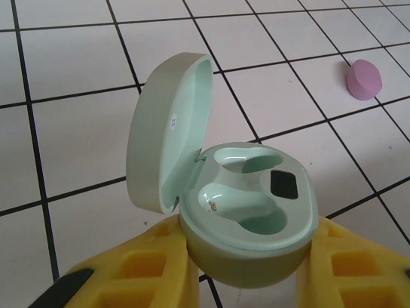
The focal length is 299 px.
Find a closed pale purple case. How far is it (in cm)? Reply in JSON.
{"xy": [364, 80], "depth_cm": 39.0}
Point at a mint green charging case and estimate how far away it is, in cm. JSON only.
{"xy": [250, 205], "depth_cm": 8.6}
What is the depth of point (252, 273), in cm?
7.2
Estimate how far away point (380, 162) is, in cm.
34.9
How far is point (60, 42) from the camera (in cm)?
32.1
